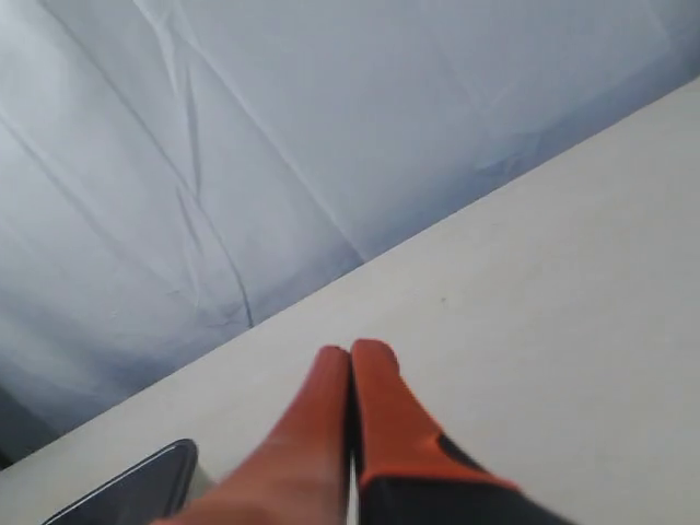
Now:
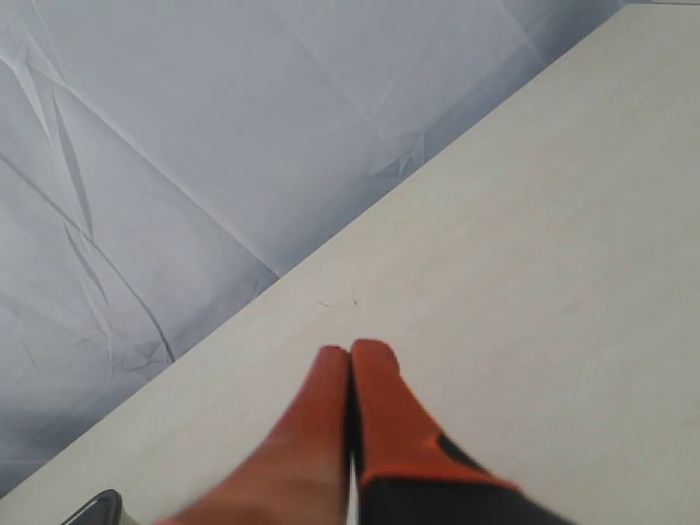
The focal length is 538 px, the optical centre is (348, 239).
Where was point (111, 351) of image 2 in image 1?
[197, 306]
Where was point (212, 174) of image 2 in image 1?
[317, 151]
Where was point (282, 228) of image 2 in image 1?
[376, 213]
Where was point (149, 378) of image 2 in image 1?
[227, 338]
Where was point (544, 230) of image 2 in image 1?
[668, 255]
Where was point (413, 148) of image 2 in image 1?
[525, 150]
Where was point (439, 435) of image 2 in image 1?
on the gripper
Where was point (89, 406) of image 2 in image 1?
[169, 354]
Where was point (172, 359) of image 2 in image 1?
[250, 323]
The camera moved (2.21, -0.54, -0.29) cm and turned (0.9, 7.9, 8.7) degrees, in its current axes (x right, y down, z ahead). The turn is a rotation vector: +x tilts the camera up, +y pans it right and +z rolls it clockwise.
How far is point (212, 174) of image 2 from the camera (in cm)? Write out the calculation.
Same point in image 1: (317, 151)
Lens distortion: small
Corrected for the turn = (317, 151) rotated by (-0.9, -7.9, -8.7) degrees = (229, 170)
Disparity in x = 229 - 212 = 17 px
Pixels from centre = 229 - 348 = -119 px
Depth = (focal length * move right - pixels from centre * move ahead) / disparity = (538 * 2.21 - (-119) * (-0.29)) / 17 = (1188.98 - 34.51) / 17 = 1154.47 / 17 = 67.9 cm
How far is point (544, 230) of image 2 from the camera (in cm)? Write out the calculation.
Same point in image 1: (668, 255)
Lens distortion: small
Corrected for the turn = (668, 255) rotated by (-0.9, -7.9, -8.7) degrees = (574, 222)
Disparity in x = 574 - 544 = 30 px
Pixels from centre = 574 - 348 = 226 px
Depth = (focal length * move right - pixels from centre * move ahead) / disparity = (538 * 2.21 - 226 * (-0.29)) / 30 = (1188.98 - (-65.54)) / 30 = 1254.52 / 30 = 41.8 cm
